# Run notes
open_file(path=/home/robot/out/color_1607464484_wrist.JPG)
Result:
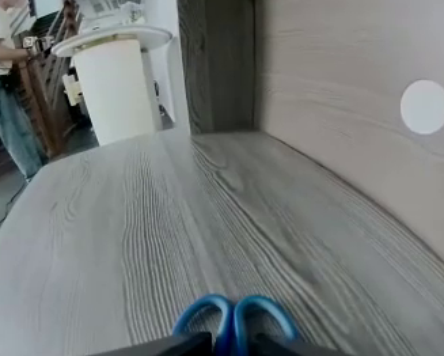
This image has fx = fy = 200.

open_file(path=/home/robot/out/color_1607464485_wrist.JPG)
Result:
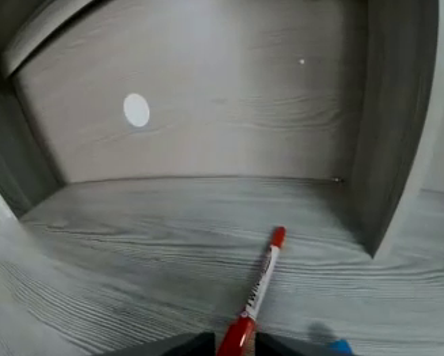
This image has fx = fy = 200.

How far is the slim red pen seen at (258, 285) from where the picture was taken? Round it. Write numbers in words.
Thirteen centimetres
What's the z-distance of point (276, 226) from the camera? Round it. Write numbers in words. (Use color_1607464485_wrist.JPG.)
Nineteen centimetres
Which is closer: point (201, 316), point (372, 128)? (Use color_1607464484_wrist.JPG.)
Point (201, 316)
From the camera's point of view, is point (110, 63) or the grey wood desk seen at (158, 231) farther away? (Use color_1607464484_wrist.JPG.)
Point (110, 63)
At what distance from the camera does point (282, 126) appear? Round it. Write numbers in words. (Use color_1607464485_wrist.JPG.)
Twenty-four centimetres
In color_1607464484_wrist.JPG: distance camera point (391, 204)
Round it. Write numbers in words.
Seventeen centimetres
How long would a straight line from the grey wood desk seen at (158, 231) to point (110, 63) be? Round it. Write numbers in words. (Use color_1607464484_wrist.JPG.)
Ninety centimetres
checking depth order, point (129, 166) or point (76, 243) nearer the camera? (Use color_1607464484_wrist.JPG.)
Point (76, 243)
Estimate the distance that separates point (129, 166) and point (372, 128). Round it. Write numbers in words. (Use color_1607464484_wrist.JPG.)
Thirty-two centimetres
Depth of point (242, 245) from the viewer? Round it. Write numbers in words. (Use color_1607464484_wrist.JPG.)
Fifteen centimetres
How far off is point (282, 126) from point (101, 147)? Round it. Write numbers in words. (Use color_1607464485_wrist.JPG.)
Thirty-one centimetres
